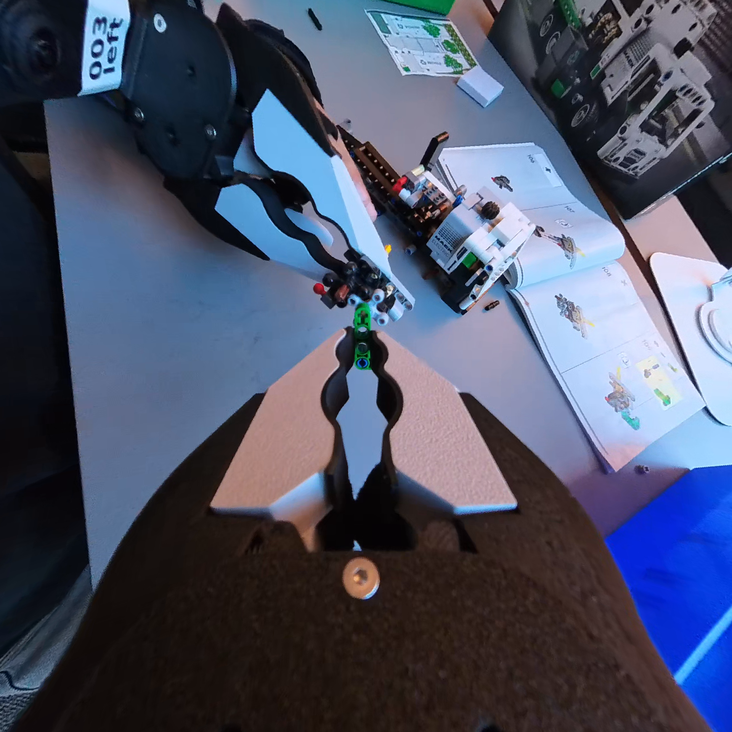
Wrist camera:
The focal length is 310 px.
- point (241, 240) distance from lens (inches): 7.0
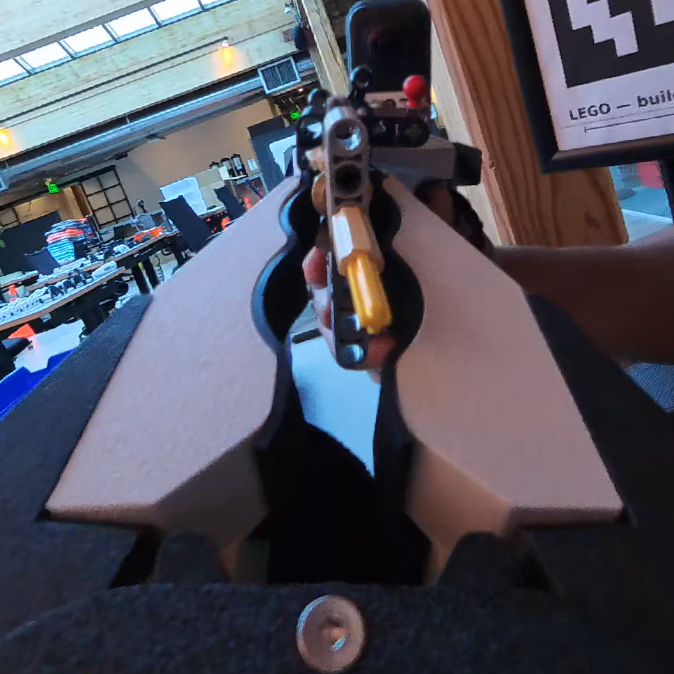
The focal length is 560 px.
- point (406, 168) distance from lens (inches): 7.3
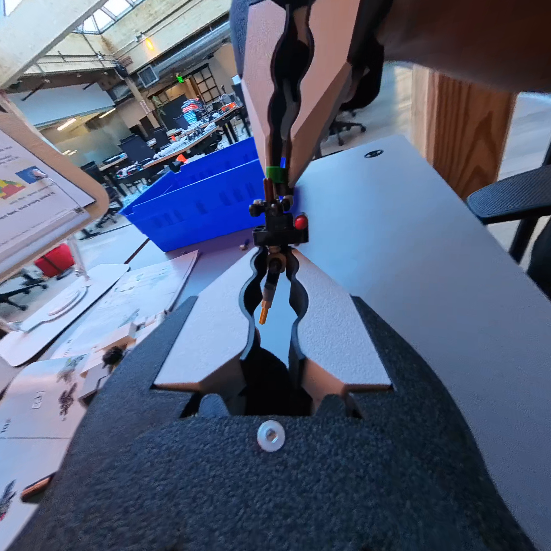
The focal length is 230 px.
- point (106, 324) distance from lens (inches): 13.3
